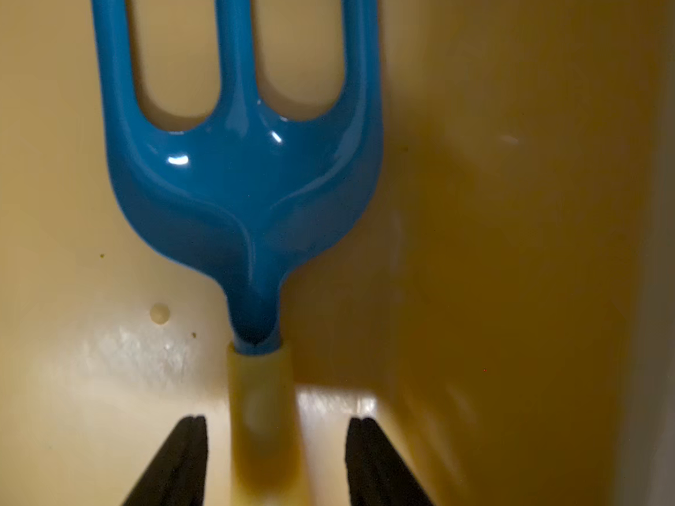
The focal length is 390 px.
Where is the hand rake at (244, 178) vertically relative to where my hand is pointing, in the wrist camera image? Answer in a sentence. To bring the jaws onto the hand rake at (244, 178) vertically in the wrist view, the gripper should travel 51 millimetres up.
Give the along-axis distance from the fingertip plane to the hand rake at (244, 178). Answer in a sentence. Looking down the gripper's axis, the fingertips are behind the hand rake at (244, 178) by 34 millimetres.
Say whether the hand rake at (244, 178) is left of the gripper. yes
